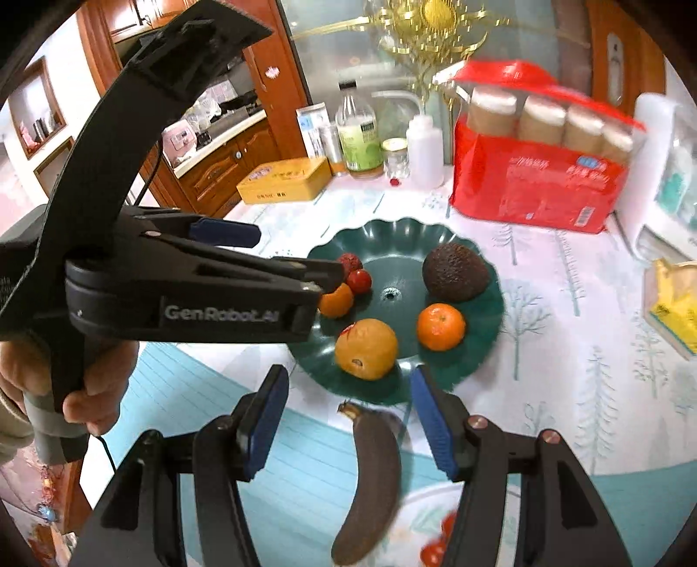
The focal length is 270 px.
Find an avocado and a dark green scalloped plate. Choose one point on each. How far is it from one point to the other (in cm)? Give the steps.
Avocado: at (455, 272), depth: about 24.4 cm
Dark green scalloped plate: at (483, 349), depth: about 22.0 cm
Gap across the image: about 7.5 cm
Depth gap = 24.4 - 22.0 = 2.4 cm
Total distance = sqrt(gap across the image^2 + depth gap^2) = sqrt(7.5^2 + 2.4^2) = 7.9 cm
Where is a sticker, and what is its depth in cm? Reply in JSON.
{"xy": [356, 362], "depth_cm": 22.0}
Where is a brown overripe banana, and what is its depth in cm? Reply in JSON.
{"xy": [373, 479], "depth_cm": 17.0}
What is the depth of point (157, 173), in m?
0.808
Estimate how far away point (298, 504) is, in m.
0.187
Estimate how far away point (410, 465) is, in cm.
19.4
